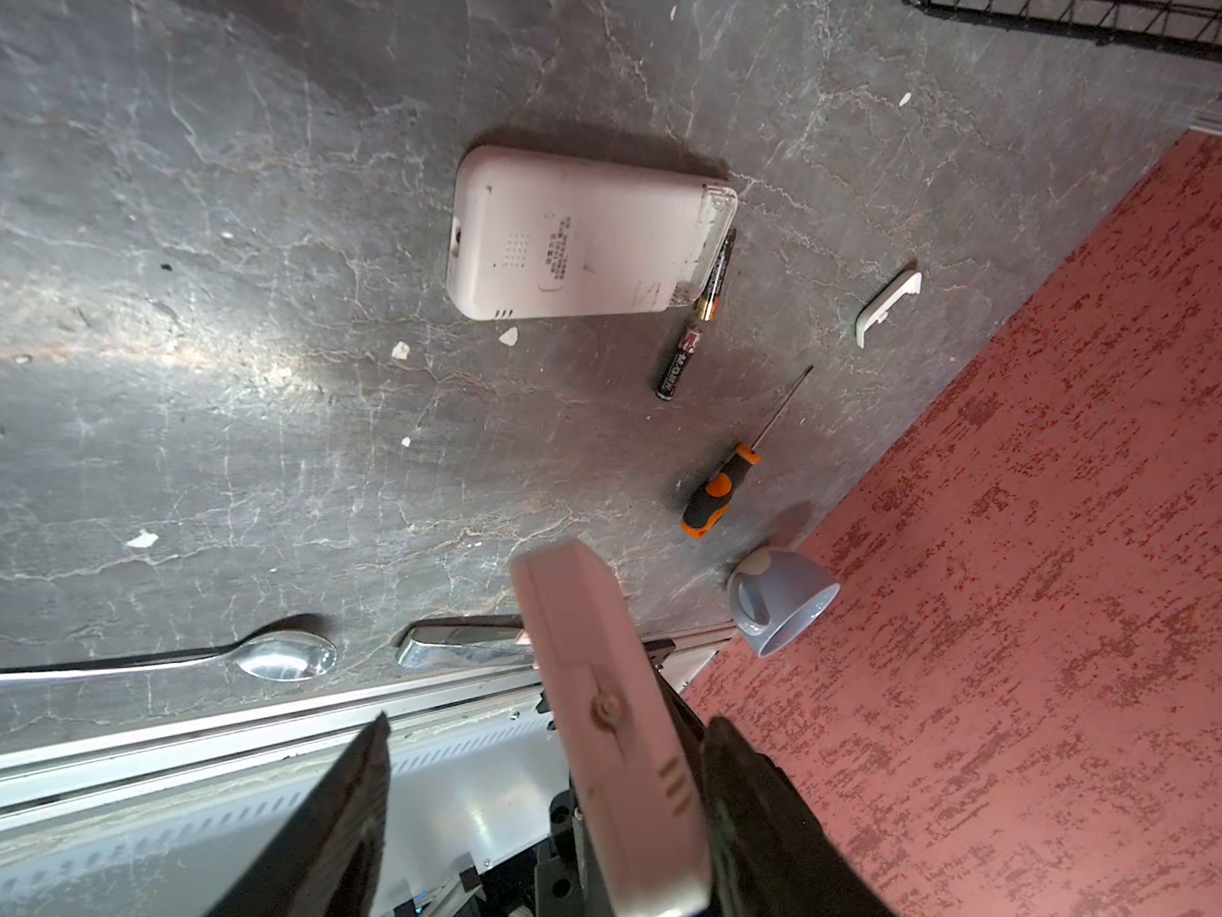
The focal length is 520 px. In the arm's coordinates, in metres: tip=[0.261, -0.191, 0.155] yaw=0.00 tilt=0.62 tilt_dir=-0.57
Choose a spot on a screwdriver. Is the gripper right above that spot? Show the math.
Screwdriver: at (708, 504)
Where the gripper would land: (327, 339)
Gap right in the image: about 0.230 m
Gap up in the image: about -0.208 m
Image right, in the arm's axes = (cos(yaw), sin(yaw)) = (cos(0.00), sin(0.00)) = (1.000, 0.000)
Image up, in the arm's axes = (-sin(yaw), cos(yaw)) = (0.000, 1.000)
Move = gap right * image right + gap up * image up = 0.230 * (1.000, 0.000) + (-0.208) * (0.000, 1.000) = (0.230, -0.208) m
New position = tip + move = (0.261, -0.191) + (0.230, -0.208) = (0.491, -0.399) m
Distance to move = sqrt(0.230^2 + (-0.208)^2) = 0.310 m
Lined up (within 0.02 m)? 0.310 >= 0.02, so no
